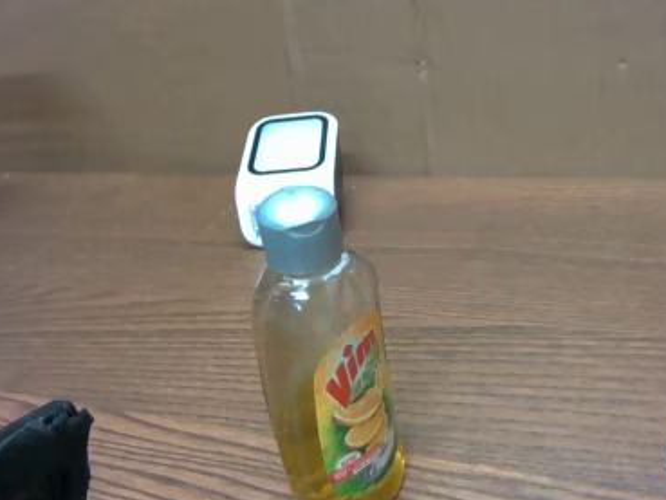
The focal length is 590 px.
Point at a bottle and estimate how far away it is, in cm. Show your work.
Location: (329, 390)
Edges: (261, 370), (384, 351)
Size in the image = √((384 - 261)² + (370 - 351)²) = 124 px
Actual size ≈ 5.1 cm
Distance = focal length × actual size / size in the image = 590 × 5.1 / 124 = 24.3 cm
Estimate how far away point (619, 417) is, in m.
0.317
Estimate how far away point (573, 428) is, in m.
0.314
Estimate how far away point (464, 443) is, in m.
0.314
